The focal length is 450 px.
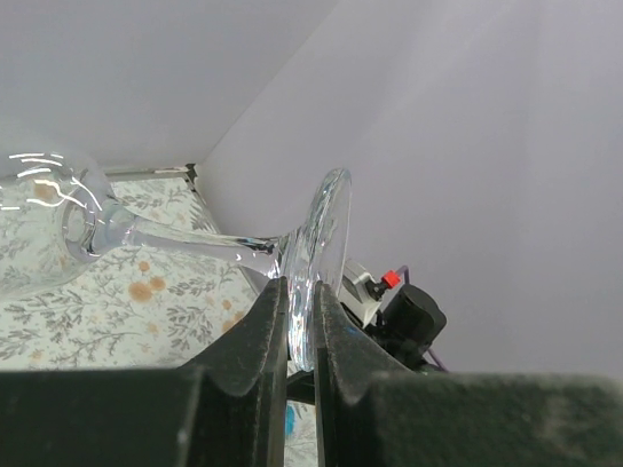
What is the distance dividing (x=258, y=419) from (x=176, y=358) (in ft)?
2.342

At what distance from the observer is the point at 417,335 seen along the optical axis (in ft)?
1.861

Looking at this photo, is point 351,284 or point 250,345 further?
point 351,284

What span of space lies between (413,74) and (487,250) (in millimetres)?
309

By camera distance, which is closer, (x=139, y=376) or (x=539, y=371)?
(x=139, y=376)

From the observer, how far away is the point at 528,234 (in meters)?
0.675

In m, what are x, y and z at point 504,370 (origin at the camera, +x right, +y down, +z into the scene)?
(0.317, 0.225, 0.735)

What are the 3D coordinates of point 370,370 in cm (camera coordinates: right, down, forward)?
(1.0, 2.4, 7.8)

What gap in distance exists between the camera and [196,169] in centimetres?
106.7

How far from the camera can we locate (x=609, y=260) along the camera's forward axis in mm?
619

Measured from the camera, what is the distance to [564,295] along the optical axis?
2.173 feet

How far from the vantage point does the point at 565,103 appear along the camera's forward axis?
2.027 ft

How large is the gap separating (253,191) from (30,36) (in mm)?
518

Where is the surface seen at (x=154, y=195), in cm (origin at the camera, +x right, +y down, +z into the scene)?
(-32.1, -7.8, 91.0)

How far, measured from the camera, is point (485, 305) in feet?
2.403

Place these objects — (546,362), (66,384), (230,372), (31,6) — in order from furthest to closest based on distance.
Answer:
(546,362)
(31,6)
(230,372)
(66,384)

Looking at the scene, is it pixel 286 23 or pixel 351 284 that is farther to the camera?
pixel 286 23

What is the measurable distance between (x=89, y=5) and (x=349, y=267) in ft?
1.498

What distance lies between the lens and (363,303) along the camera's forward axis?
21.06 inches

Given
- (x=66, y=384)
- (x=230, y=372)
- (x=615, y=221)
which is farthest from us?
(x=615, y=221)

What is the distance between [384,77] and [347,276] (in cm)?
41.1

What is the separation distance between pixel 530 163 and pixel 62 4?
25.73 inches

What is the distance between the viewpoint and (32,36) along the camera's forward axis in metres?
0.541
